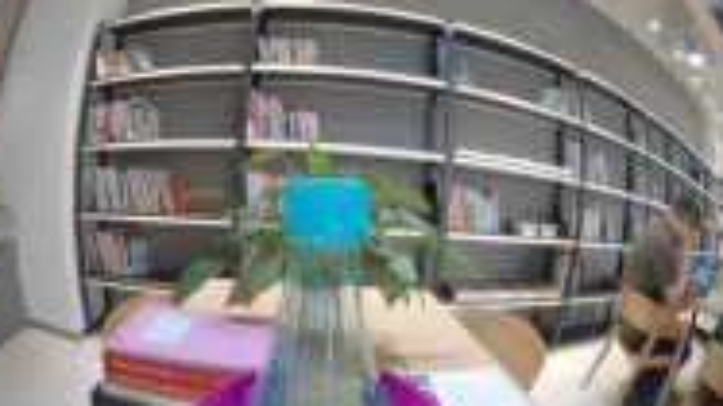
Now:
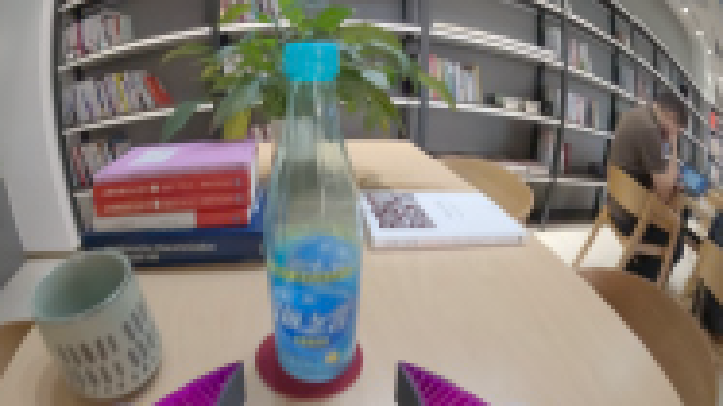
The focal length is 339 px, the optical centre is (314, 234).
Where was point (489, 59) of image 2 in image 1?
[508, 183]
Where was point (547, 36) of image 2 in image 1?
[566, 151]
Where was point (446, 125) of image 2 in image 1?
[462, 254]
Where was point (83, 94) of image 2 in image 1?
[104, 181]
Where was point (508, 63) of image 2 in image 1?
[527, 185]
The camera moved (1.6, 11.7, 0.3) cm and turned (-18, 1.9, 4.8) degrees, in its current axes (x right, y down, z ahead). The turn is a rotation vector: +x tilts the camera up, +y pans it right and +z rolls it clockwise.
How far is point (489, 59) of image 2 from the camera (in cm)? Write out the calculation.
In image 1: (508, 183)
Lens distortion: too large to triangulate
Depth ~ 182.6 cm
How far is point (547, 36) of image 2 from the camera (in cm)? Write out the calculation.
In image 1: (566, 151)
Lens distortion: too large to triangulate
Depth ~ 165.3 cm
